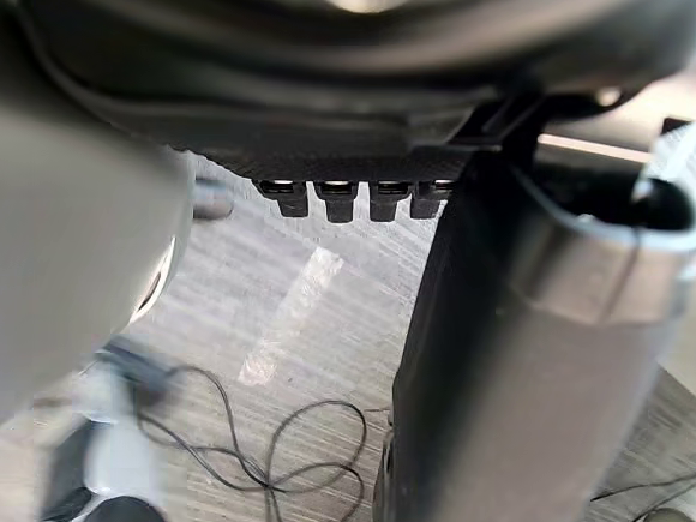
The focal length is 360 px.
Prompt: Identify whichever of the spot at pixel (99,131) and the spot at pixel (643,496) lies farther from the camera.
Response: the spot at pixel (643,496)

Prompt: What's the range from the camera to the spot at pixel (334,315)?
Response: roughly 26.1 inches

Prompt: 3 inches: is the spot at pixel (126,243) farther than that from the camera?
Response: yep

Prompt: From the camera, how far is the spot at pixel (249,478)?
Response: roughly 26.9 inches

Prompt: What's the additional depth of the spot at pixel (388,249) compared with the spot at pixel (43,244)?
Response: roughly 21.8 inches

